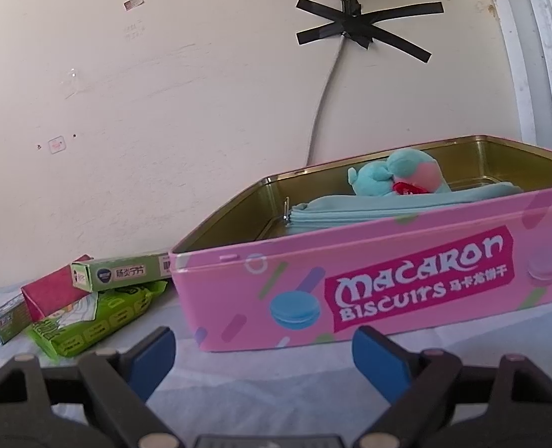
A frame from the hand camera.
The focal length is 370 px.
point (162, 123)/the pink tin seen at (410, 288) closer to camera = the pink tin seen at (410, 288)
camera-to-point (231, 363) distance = 8.6 inches
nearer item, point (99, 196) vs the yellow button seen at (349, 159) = not in this picture
